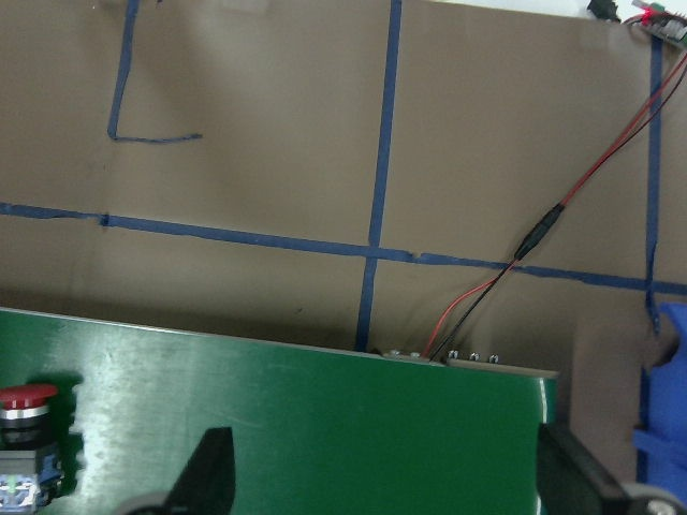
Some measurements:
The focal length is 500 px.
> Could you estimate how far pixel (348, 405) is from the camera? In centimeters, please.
34.7 cm
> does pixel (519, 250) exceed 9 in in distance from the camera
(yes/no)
yes
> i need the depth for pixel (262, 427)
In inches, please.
13.7 in
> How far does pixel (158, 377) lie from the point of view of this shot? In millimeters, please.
352 mm
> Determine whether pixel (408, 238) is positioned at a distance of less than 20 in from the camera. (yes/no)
yes
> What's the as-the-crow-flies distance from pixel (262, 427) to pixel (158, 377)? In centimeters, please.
8.2 cm
